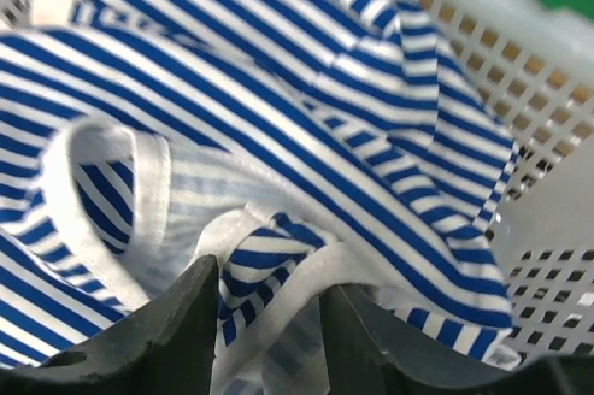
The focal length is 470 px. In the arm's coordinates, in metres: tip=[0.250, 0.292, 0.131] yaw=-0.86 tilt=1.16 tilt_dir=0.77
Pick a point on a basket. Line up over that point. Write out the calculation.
Basket: pixel (569, 86)
Spot straight below the gripper: (264, 278)
Gap right in the picture: about 0.116 m
Gap up in the picture: about 0.075 m
Picture right, in the arm's axes = (cos(yaw), sin(yaw)) = (cos(-0.86), sin(-0.86)) = (0.652, -0.758)
Picture up, in the arm's axes = (-sin(yaw), cos(yaw)) = (0.758, 0.652)
Move = gap right * picture right + gap up * picture up = 0.116 * (0.652, -0.758) + 0.075 * (0.758, 0.652) = (0.132, -0.039) m
Goal = tip + move = (0.250, 0.292) + (0.132, -0.039) = (0.382, 0.253) m
Distance to move = sqrt(0.132^2 + (-0.039)^2) = 0.138 m
Lined up to begin with (within 0.02 m)? 0.138 >= 0.02, so no
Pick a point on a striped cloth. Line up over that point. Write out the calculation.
Striped cloth: pixel (256, 108)
Spot straight below the gripper: (264, 278)
Gap right in the picture: about -0.002 m
Gap up in the picture: about 0.057 m
Picture right, in the arm's axes = (cos(yaw), sin(yaw)) = (cos(-0.86), sin(-0.86)) = (0.652, -0.758)
Picture up, in the arm's axes = (-sin(yaw), cos(yaw)) = (0.758, 0.652)
Move = gap right * picture right + gap up * picture up = -0.002 * (0.652, -0.758) + 0.057 * (0.758, 0.652) = (0.042, 0.039) m
Goal = tip + move = (0.250, 0.292) + (0.042, 0.039) = (0.292, 0.331) m
Distance to move = sqrt(0.042^2 + 0.039^2) = 0.057 m
Lined up to begin with (within 0.02 m)? 0.057 >= 0.02, so no
